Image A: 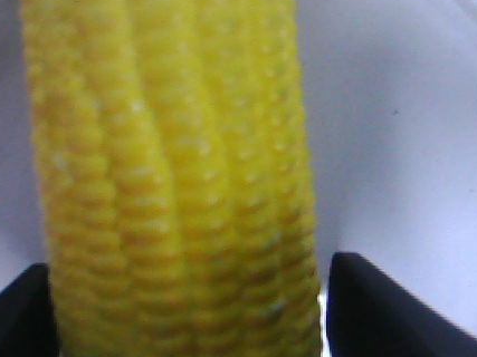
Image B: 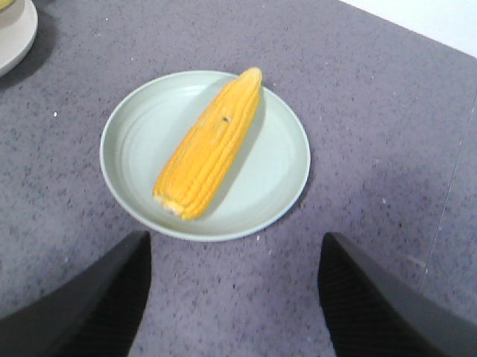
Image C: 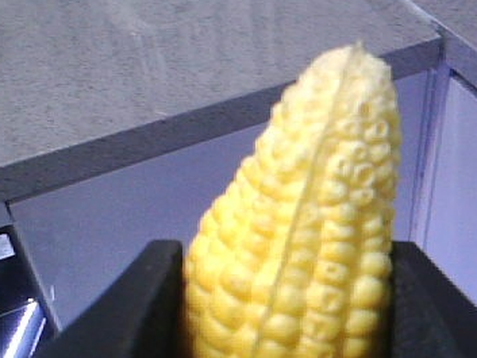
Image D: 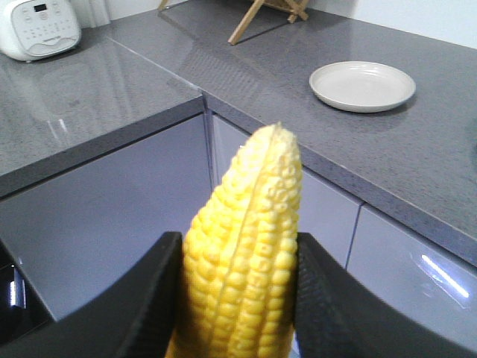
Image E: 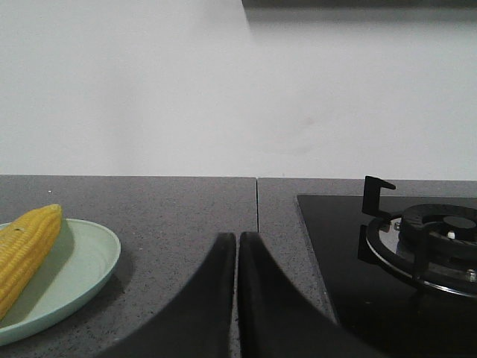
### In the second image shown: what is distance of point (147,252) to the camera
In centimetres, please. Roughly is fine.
Roughly 11 centimetres.

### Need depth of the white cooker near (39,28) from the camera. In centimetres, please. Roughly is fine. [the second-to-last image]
Somewhere near 106 centimetres.

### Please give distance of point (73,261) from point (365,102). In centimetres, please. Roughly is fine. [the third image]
It comes to 66 centimetres.

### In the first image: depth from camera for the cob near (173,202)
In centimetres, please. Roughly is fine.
I'd say 8 centimetres.

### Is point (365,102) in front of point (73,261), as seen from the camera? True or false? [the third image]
True.

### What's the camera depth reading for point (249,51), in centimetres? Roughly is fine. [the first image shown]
Depth: 9 centimetres.

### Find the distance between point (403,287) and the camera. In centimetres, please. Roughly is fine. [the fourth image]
66 centimetres, roughly.

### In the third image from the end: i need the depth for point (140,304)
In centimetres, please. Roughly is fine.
9 centimetres.

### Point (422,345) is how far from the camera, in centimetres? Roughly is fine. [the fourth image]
Maybe 6 centimetres.

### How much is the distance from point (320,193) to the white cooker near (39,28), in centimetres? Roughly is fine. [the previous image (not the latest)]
The distance is about 93 centimetres.

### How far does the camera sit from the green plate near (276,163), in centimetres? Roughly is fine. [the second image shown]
Around 35 centimetres.

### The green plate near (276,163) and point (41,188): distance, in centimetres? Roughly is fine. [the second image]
21 centimetres

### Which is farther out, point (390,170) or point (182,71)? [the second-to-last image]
Point (182,71) is further away.

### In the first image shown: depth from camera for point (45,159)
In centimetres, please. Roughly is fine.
Estimated at 9 centimetres.

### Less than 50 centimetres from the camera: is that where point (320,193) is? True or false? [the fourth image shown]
False.

